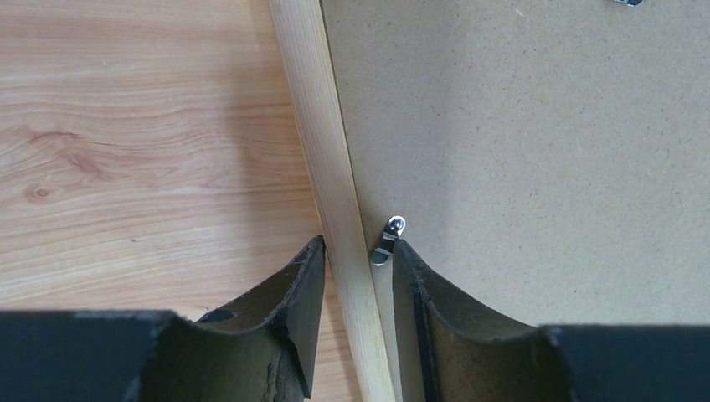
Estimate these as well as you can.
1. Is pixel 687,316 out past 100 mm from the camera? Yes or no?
Yes
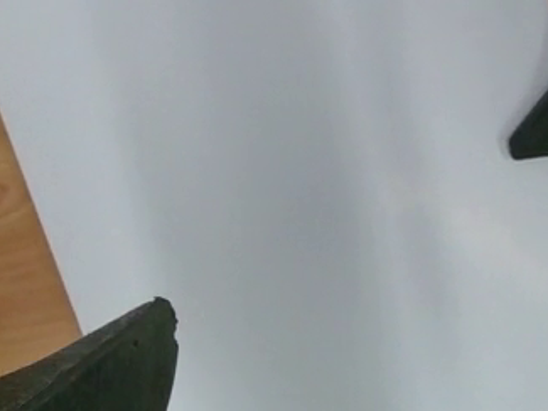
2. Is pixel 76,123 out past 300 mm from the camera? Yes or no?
Yes
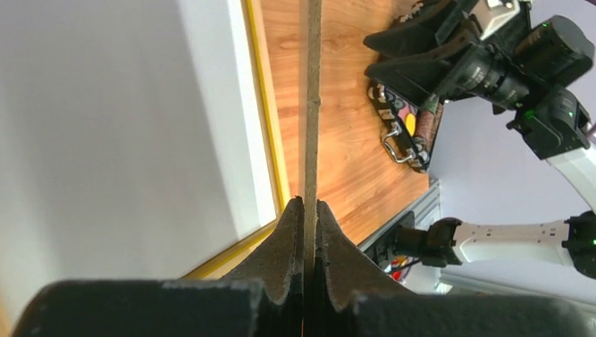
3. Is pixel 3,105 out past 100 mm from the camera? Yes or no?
Yes
